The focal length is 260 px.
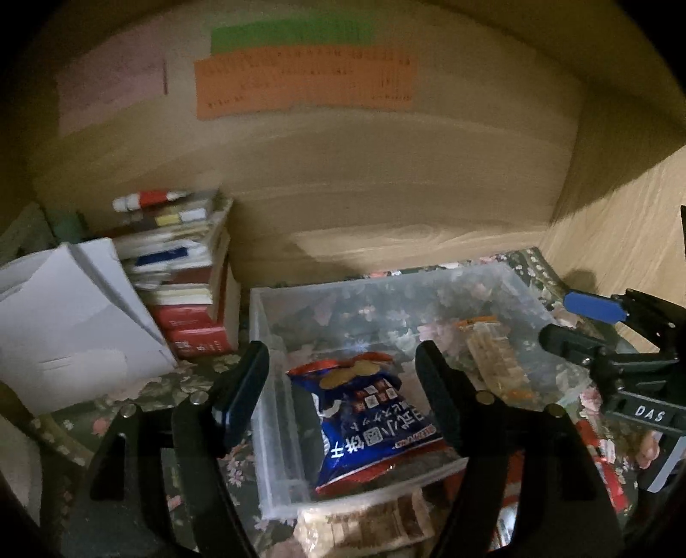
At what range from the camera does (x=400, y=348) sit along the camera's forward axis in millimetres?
252

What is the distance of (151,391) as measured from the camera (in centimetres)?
15.8

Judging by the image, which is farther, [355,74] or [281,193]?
[281,193]

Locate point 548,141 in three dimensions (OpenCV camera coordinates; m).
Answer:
(0.301, -0.200, 0.260)

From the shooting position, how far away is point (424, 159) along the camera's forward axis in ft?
0.852

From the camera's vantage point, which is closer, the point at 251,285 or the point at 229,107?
the point at 229,107

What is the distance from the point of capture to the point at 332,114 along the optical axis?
211mm

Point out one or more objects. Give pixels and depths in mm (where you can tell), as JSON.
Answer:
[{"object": "blue snack bag", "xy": [369, 416], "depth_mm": 147}, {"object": "clear plastic bin", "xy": [275, 412]}, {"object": "orange cracker pack", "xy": [493, 356], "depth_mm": 214}]

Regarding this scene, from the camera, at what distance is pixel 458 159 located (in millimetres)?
266

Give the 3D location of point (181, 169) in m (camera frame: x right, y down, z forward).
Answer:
(-0.157, -0.105, 0.206)

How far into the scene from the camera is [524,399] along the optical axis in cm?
18.3

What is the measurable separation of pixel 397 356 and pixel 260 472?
0.568 ft

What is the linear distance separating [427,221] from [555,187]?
262 millimetres

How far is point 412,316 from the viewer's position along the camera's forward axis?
0.290 m

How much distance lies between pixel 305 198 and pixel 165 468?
290 millimetres

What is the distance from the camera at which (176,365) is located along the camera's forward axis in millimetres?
203
